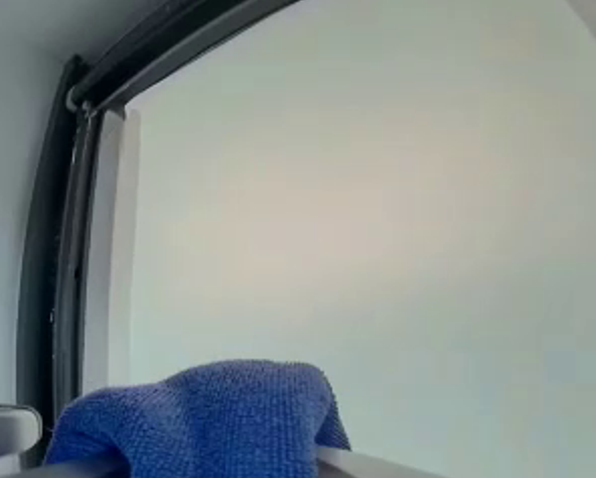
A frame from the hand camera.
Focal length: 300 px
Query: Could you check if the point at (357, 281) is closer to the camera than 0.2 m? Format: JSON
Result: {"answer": false}
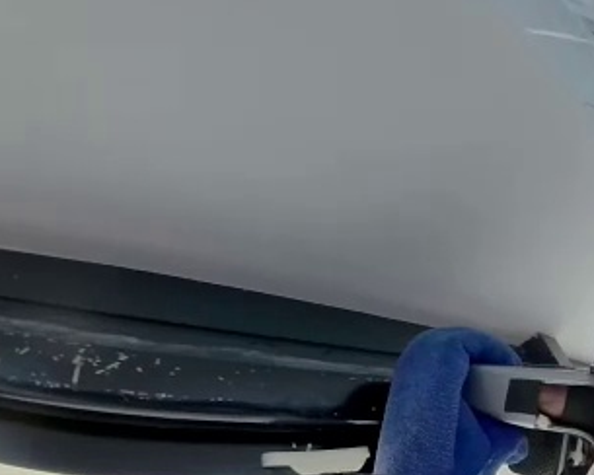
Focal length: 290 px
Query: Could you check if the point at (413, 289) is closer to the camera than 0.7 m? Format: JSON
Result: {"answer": true}
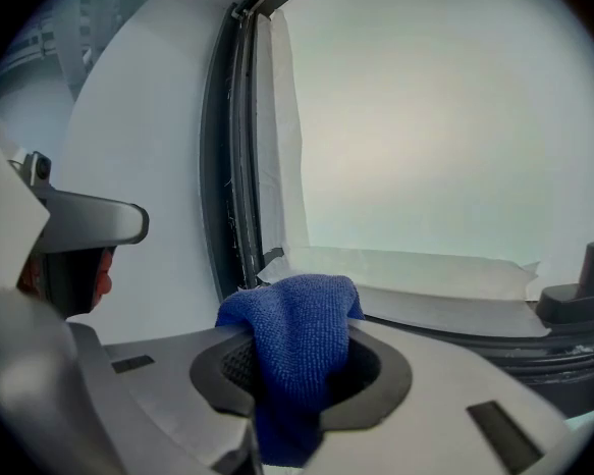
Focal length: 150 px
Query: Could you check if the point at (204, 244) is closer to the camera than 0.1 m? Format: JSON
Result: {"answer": false}
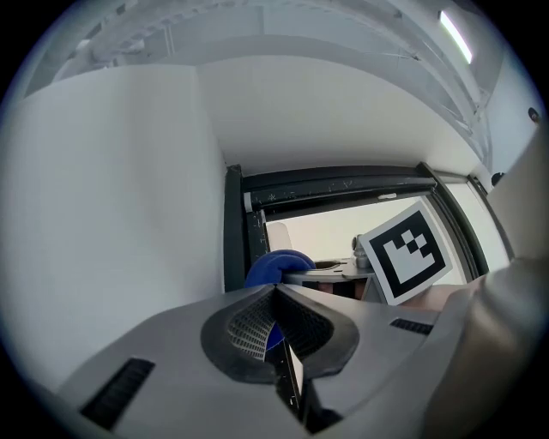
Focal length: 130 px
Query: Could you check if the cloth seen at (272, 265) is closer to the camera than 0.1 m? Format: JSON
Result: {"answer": false}
